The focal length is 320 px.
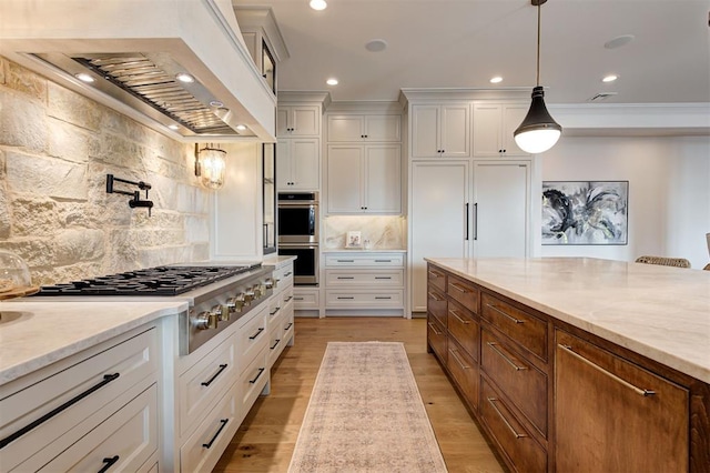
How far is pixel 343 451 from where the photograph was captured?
1.65 meters

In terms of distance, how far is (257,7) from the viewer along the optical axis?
2535 mm

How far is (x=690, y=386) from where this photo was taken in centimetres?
64

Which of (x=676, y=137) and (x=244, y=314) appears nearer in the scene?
(x=244, y=314)

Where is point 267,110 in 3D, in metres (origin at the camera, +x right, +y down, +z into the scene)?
(-0.64, -0.93, 2.39)

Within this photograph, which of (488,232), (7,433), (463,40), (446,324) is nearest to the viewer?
(7,433)

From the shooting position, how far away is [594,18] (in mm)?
2705

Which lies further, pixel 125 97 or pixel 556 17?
pixel 556 17

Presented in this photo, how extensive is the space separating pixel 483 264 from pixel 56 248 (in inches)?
95.8

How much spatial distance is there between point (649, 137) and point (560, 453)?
625 cm

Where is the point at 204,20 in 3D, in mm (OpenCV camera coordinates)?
(-636, -912, 1370)

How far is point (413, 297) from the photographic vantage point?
4238 millimetres

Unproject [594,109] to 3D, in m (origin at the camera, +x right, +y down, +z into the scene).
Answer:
(3.46, -1.84, 4.68)

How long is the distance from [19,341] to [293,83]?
12.7 ft

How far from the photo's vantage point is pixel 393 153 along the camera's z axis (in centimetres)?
455

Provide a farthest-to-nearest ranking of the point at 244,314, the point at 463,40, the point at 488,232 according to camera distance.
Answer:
the point at 488,232 > the point at 463,40 > the point at 244,314

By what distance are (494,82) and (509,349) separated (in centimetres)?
360

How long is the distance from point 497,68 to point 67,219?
3991 mm

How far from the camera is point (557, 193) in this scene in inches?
207

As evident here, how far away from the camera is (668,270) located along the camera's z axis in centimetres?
192

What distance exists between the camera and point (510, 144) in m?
4.18

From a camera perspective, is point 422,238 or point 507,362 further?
point 422,238

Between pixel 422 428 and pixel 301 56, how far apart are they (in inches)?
134
